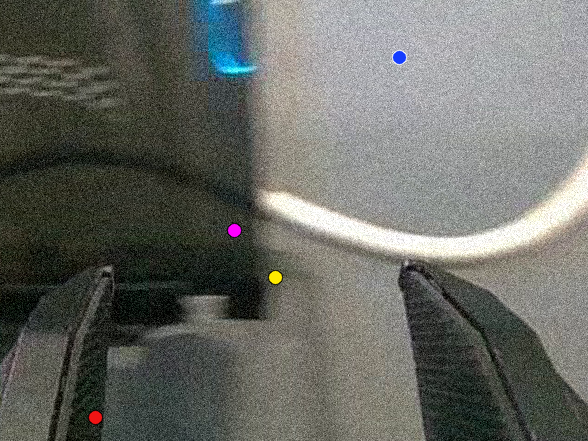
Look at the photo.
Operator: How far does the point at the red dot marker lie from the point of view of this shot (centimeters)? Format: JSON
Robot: {"answer_cm": 8.8}
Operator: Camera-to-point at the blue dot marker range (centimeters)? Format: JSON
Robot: {"answer_cm": 55.3}
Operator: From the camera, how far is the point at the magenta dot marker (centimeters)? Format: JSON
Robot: {"answer_cm": 42.9}
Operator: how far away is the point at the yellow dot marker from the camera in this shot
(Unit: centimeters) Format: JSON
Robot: {"answer_cm": 43.8}
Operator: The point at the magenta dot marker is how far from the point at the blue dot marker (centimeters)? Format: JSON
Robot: {"answer_cm": 20.6}
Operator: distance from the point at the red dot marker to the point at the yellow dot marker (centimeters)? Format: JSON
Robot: {"answer_cm": 35.0}
